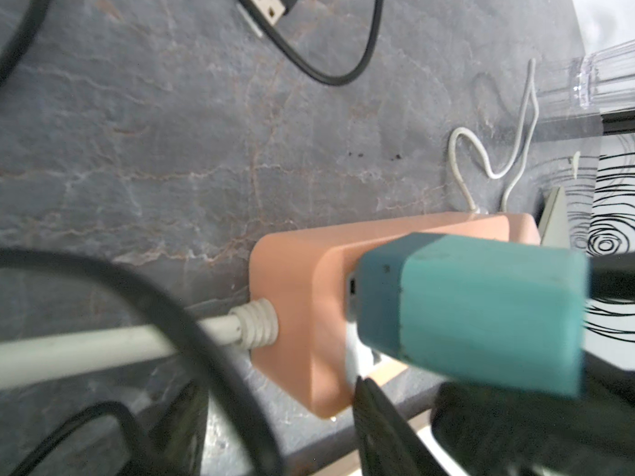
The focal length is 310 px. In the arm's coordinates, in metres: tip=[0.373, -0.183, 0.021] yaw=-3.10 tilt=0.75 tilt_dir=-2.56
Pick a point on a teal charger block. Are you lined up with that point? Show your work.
Teal charger block: at (467, 307)
Where the gripper would land if it went straight down: (277, 390)
Error right in the image ≈ 0.016 m
Error up in the image ≈ 0.035 m
Image right, in the arm's axes = (cos(yaw), sin(yaw)) = (cos(-3.10), sin(-3.10)) = (-0.999, -0.042)
Image up, in the arm's axes = (-sin(yaw), cos(yaw)) = (0.042, -0.999)
Move = error right * image right + error up * image up = 0.016 * (-0.999, -0.042) + 0.035 * (0.042, -0.999) = (-0.015, -0.036) m
Target = tip + move = (0.373, -0.183) + (-0.015, -0.036) = (0.358, -0.219) m
Distance to move = sqrt((-0.015)^2 + (-0.036)^2) = 0.039 m
Lined up (within 0.02 m)? 0.039 >= 0.02, so no
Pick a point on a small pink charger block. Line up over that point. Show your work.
Small pink charger block: at (303, 263)
Where the gripper would land if it went straight down: (277, 390)
Error right in the image ≈ 0.003 m
Error up in the image ≈ 0.039 m
Image right, in the arm's axes = (cos(yaw), sin(yaw)) = (cos(-3.10), sin(-3.10)) = (-0.999, -0.042)
Image up, in the arm's axes = (-sin(yaw), cos(yaw)) = (0.042, -0.999)
Move = error right * image right + error up * image up = 0.003 * (-0.999, -0.042) + 0.039 * (0.042, -0.999) = (-0.001, -0.039) m
Target = tip + move = (0.373, -0.183) + (-0.001, -0.039) = (0.372, -0.222) m
Distance to move = sqrt((-0.001)^2 + (-0.039)^2) = 0.039 m
Lined up before the move (within 0.02 m)? 0.039 >= 0.02, so no
